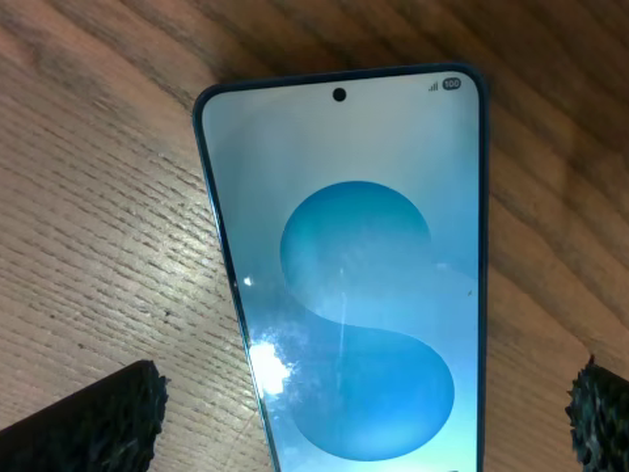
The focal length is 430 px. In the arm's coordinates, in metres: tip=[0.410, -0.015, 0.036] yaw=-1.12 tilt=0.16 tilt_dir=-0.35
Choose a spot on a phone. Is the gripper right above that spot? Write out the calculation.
Phone: pixel (349, 249)
Spot straight below the gripper: (353, 304)
Offset right in the picture: about -0.001 m
Offset up in the picture: about 0.018 m
Picture right, in the arm's axes = (cos(yaw), sin(yaw)) = (cos(-1.12), sin(-1.12)) = (0.436, -0.900)
Picture up, in the arm's axes = (-sin(yaw), cos(yaw)) = (0.900, 0.436)
Move = offset right * picture right + offset up * picture up = -0.001 * (0.436, -0.900) + 0.018 * (0.900, 0.436) = (0.016, 0.009) m
New position = tip + move = (0.410, -0.015) + (0.016, 0.009) = (0.426, -0.006) m
Distance to move = sqrt(0.016^2 + 0.009^2) = 0.018 m
Lined up (within 0.02 m)? 0.018 < 0.02, so yes
